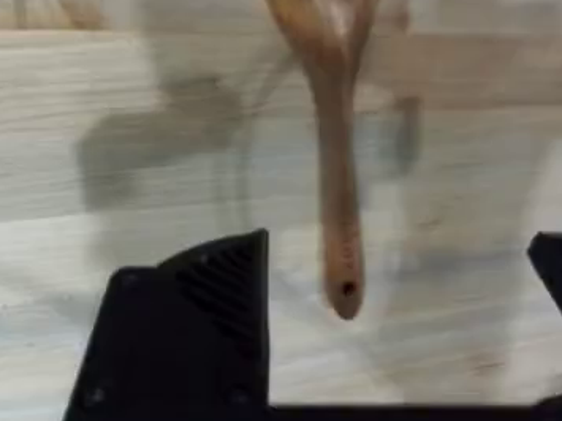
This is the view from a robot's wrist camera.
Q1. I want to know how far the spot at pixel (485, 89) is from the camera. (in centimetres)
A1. 35.5 cm

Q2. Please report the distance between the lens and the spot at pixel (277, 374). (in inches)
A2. 14.8 in

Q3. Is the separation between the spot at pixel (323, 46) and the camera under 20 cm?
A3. no

